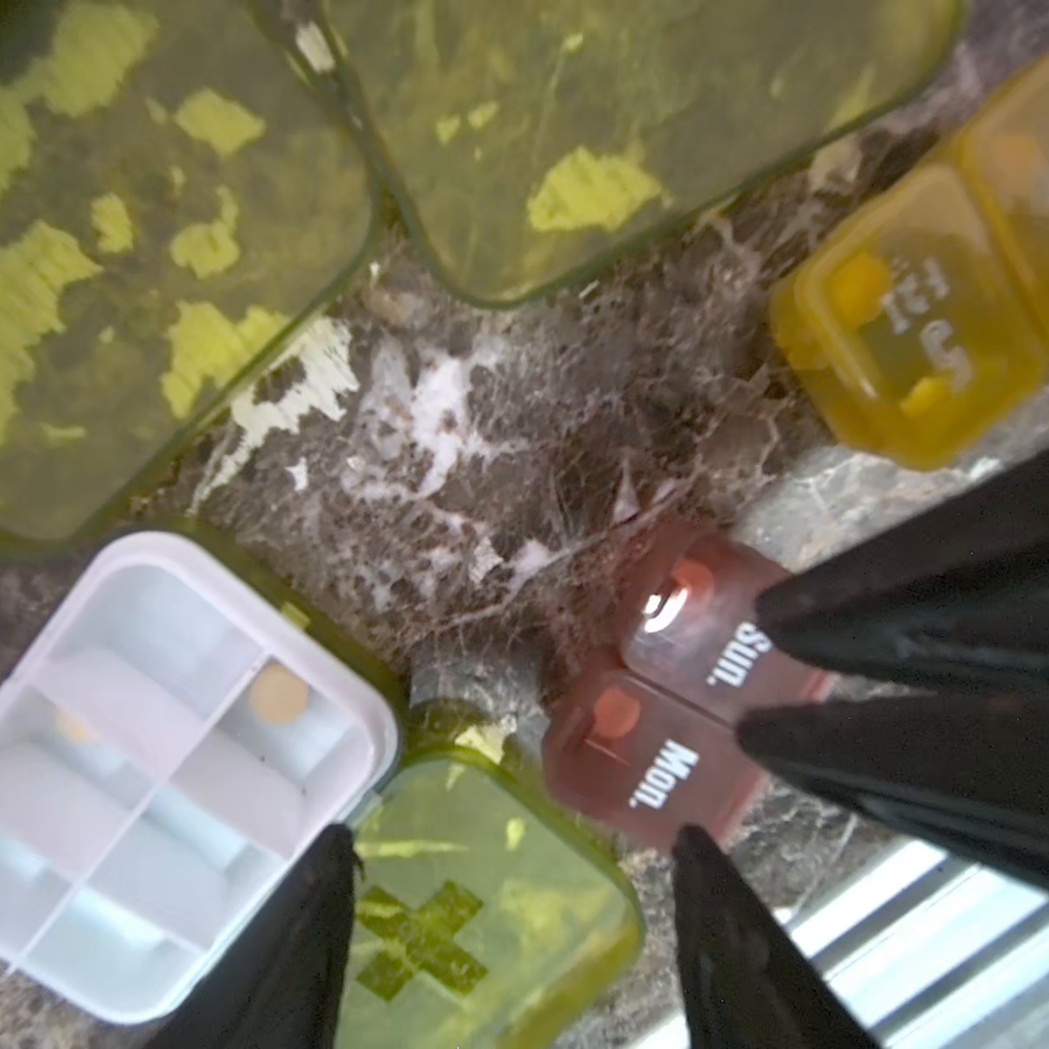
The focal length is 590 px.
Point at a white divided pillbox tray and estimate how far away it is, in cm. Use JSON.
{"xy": [148, 772], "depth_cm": 10.8}
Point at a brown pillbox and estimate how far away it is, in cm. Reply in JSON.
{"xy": [672, 709], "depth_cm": 10.9}
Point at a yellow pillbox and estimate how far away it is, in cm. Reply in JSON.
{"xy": [964, 273], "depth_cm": 9.3}
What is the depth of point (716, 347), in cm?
11.7
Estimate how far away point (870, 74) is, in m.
0.107
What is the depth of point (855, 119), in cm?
10.2
